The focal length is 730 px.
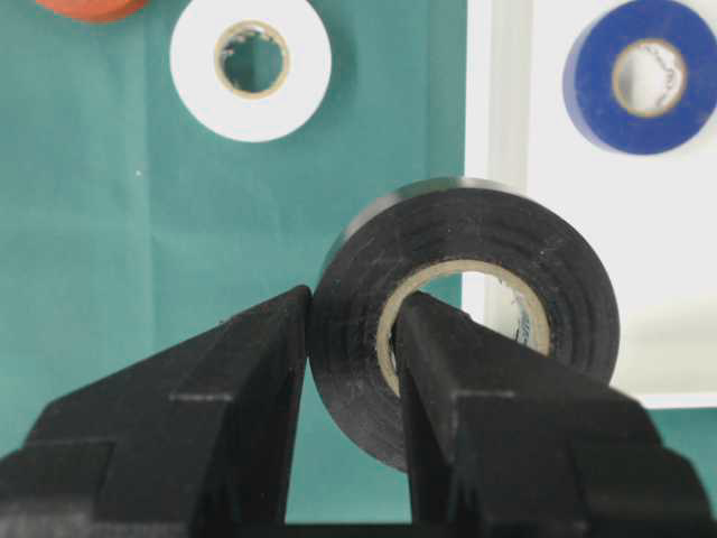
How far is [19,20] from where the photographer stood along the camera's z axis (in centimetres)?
34.6

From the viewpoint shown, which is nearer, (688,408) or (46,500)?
(46,500)

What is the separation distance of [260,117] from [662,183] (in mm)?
212

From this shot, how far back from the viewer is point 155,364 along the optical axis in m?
0.101

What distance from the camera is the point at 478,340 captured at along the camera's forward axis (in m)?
0.111

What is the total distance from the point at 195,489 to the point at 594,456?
4.3 cm

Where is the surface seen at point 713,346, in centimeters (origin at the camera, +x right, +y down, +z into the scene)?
(19.9, 3.6, 40.1)

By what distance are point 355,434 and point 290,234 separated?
22.8cm

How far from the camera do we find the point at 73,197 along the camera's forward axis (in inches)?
14.46

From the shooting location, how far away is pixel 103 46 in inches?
13.82

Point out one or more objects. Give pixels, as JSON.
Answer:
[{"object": "black tape", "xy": [471, 270]}]

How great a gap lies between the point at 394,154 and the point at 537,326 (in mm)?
231

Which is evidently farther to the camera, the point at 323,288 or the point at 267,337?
the point at 323,288

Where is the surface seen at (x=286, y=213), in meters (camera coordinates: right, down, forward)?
(-0.034, -0.035, 0.376)

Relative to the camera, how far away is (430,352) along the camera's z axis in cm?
10.6

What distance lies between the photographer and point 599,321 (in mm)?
153

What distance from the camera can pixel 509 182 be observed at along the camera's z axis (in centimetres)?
37.8

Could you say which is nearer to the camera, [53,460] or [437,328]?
[53,460]
